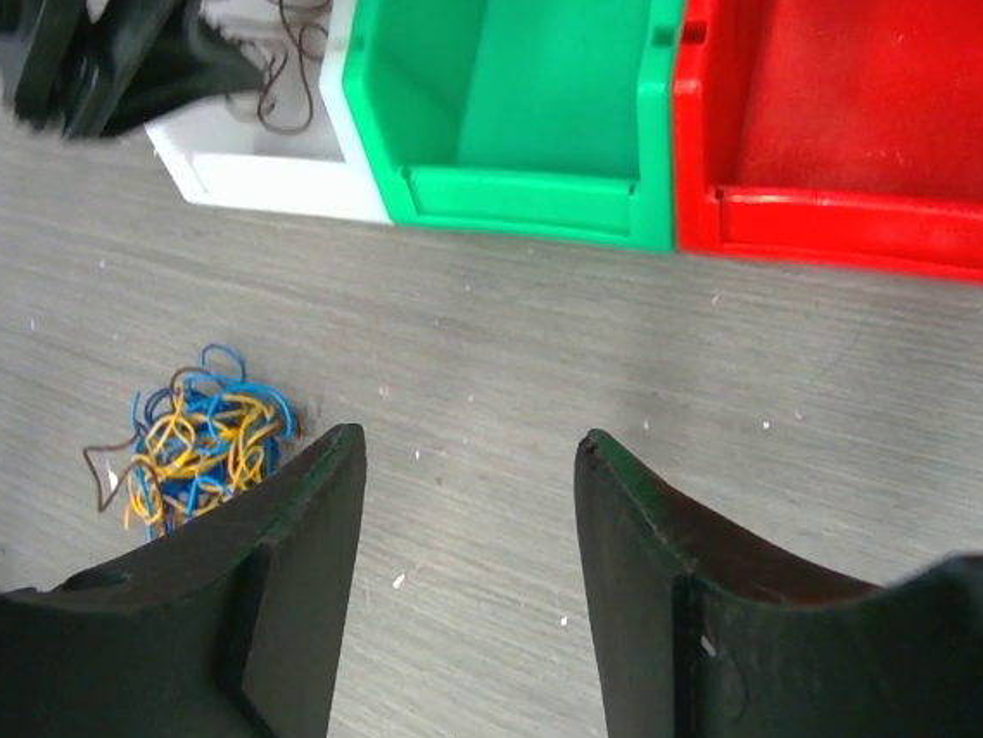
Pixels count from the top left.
(1) To drag the red bin at (933, 89) toward the centre of the photo, which way should it be pulled, right or left?
Solution: Left.
(2) If the image were mirrored left to right before planning, on which side, left or right, would the red bin at (933, 89) appear?
Solution: Left.
